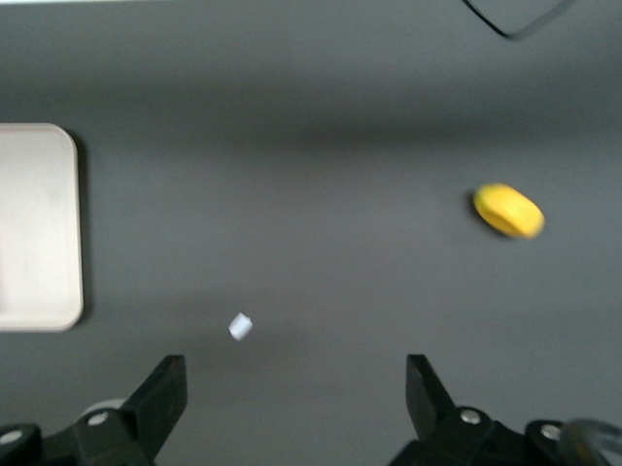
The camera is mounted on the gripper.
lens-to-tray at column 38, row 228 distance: 484 millimeters
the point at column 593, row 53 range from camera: 470 millimeters
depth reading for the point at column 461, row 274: 481 millimeters
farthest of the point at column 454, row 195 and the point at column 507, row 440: the point at column 454, row 195
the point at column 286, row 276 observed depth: 488 millimeters
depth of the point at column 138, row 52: 479 millimeters
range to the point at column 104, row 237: 484 millimeters
